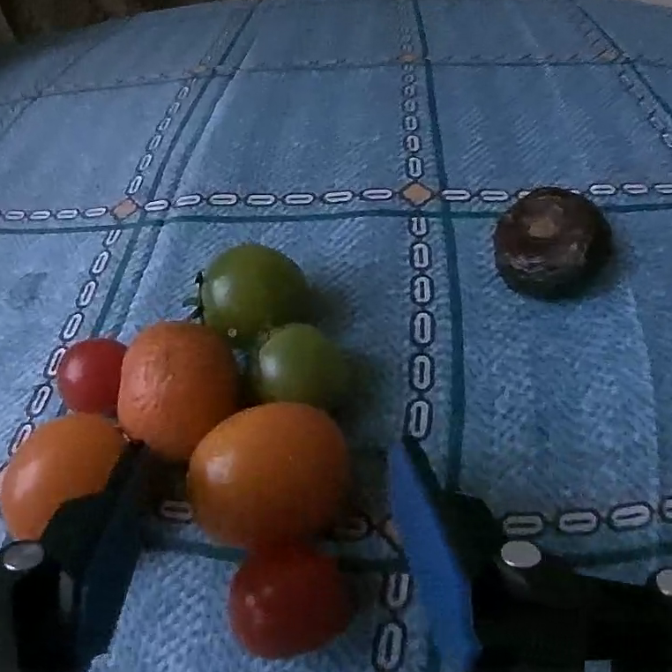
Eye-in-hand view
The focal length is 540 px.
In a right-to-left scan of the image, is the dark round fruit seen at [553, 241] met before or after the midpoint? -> before
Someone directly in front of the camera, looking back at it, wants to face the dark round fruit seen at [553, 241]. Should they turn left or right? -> left
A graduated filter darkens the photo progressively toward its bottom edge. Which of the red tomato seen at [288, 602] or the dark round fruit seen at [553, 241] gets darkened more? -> the red tomato
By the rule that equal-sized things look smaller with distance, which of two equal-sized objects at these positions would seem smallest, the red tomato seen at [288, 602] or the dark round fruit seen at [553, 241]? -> the dark round fruit
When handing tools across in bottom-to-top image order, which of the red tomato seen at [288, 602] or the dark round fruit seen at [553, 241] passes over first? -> the red tomato
